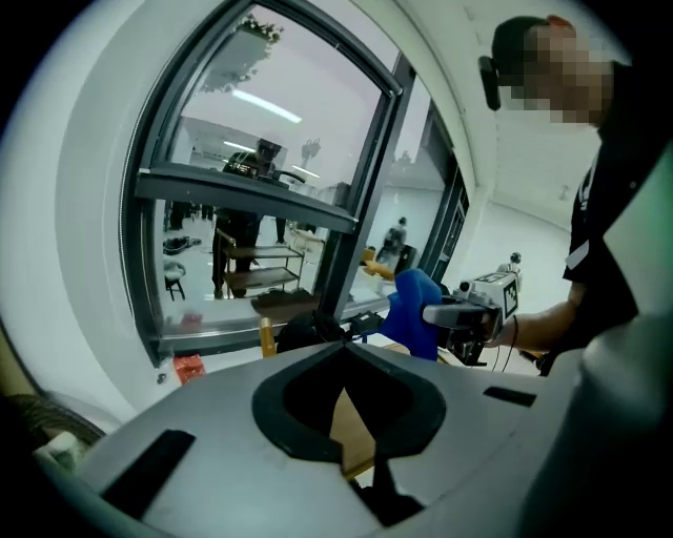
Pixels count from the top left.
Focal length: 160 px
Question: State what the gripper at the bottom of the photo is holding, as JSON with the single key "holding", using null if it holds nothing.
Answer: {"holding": null}

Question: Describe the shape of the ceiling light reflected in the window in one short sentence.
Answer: It is a long, thin, straight strip.

Question: please estimate depth for the spot at <435, 241>
Measure in meters.
Answer: 1.984 metres

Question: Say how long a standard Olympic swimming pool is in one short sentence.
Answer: A standard Olympic swimming pool is 50 metres long.

Question: Give the depth of the blue cloth at <412, 314> relative to the camera. Measure in meters.
Answer: 0.202 metres

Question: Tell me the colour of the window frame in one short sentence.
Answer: The window frame is dark grey.

